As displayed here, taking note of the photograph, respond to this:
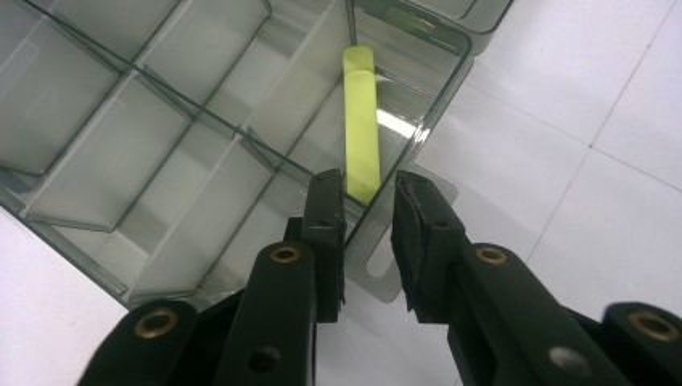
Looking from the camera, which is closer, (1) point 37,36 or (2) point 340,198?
(2) point 340,198

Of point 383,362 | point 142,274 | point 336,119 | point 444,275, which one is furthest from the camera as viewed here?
point 336,119

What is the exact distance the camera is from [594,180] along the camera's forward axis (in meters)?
0.14

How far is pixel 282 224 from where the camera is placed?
146 mm

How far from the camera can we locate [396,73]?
6.12 inches

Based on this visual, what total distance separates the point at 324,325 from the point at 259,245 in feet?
0.14

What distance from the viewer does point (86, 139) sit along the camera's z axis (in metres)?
0.12

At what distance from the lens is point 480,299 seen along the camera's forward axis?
2.42 inches

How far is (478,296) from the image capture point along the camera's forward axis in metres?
0.06

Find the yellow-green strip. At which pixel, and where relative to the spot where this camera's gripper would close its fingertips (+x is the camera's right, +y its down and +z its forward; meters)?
(362, 131), offset (0.000, -0.031, 0.027)

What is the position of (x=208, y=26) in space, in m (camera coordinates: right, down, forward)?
(-0.053, -0.067, 0.141)

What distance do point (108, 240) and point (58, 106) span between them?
64 millimetres

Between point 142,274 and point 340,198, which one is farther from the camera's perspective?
point 142,274

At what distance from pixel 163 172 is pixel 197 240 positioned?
0.171 feet

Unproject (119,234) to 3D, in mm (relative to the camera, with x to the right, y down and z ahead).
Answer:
(-98, 18, 155)

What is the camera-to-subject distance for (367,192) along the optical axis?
13.4cm

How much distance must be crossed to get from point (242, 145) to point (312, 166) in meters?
0.04

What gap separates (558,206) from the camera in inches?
5.35
